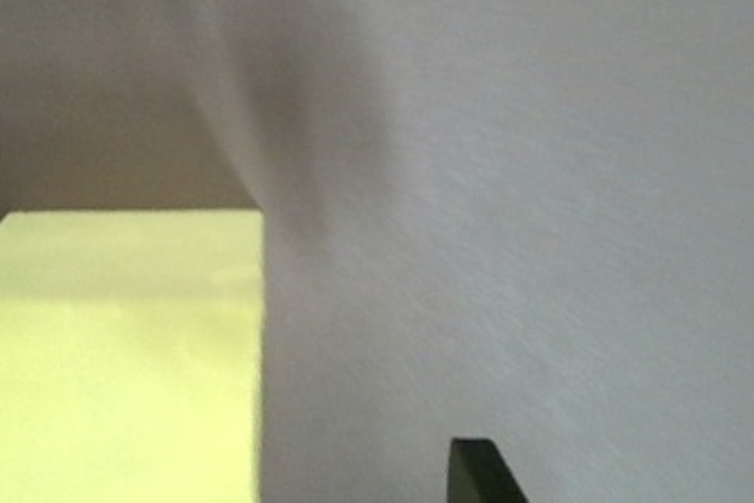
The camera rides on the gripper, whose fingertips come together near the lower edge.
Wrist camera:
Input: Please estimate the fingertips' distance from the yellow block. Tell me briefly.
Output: roughly 39 millimetres
